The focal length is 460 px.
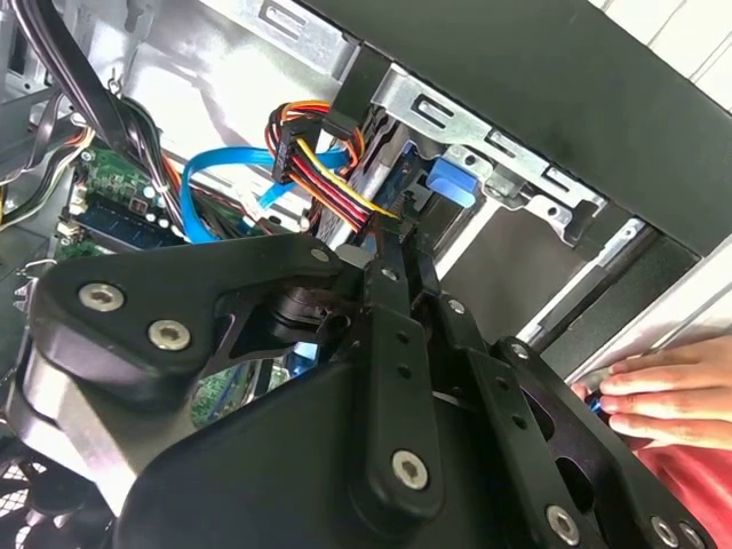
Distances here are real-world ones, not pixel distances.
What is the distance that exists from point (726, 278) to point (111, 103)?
0.446 m

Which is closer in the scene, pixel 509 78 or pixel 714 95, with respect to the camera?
pixel 509 78

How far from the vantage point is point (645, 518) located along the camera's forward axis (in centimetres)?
8.1

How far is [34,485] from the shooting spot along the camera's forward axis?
1.080 ft

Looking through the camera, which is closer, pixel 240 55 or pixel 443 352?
pixel 443 352

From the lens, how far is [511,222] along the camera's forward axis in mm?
256

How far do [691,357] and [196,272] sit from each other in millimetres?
430

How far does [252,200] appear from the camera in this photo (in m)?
0.262

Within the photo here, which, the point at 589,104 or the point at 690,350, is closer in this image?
the point at 589,104

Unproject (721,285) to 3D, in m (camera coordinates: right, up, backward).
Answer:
(0.296, -0.012, -0.371)

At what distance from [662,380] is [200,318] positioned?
40.6cm

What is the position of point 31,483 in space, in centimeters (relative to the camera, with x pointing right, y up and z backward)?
(-24.6, -15.7, -33.1)

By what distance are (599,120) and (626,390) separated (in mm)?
336

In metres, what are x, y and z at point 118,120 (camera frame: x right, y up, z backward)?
(-0.102, 0.062, -0.186)

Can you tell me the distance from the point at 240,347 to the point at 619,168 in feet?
0.390

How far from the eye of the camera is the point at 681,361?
38.1cm

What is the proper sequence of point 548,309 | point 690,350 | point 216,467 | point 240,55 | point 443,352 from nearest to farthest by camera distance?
point 216,467, point 443,352, point 548,309, point 240,55, point 690,350

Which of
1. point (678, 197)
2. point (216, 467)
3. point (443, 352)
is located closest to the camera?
point (216, 467)

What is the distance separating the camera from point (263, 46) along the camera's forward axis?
0.904 feet

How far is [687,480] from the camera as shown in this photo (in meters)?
0.431

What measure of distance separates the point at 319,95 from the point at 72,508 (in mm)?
341

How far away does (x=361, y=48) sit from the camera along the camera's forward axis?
12.0 cm

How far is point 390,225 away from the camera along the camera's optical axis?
151 millimetres
